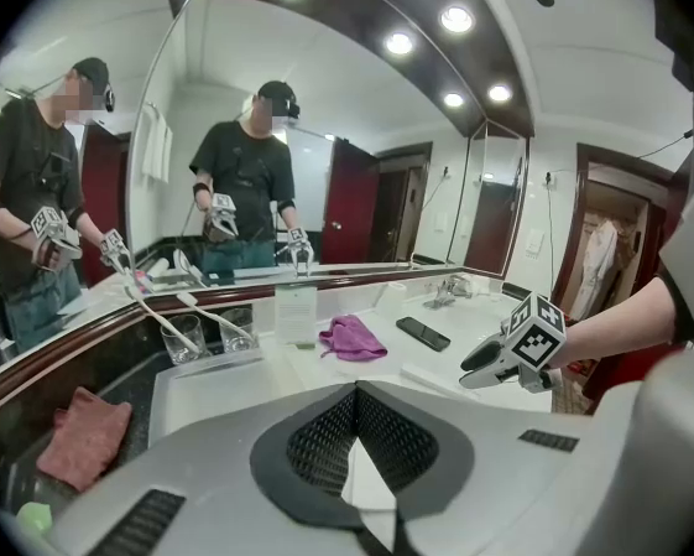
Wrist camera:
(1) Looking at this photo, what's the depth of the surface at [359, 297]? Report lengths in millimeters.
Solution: I'd say 601 mm.
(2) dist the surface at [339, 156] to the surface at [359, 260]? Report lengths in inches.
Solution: 46.2 in or so.
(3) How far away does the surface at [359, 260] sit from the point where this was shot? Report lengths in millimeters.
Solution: It's 2273 mm away.
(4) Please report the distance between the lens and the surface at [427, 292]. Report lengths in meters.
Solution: About 0.869 m.
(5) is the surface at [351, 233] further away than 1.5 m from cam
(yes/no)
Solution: Yes
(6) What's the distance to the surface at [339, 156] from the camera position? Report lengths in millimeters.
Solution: The surface at [339, 156] sits about 1631 mm away.
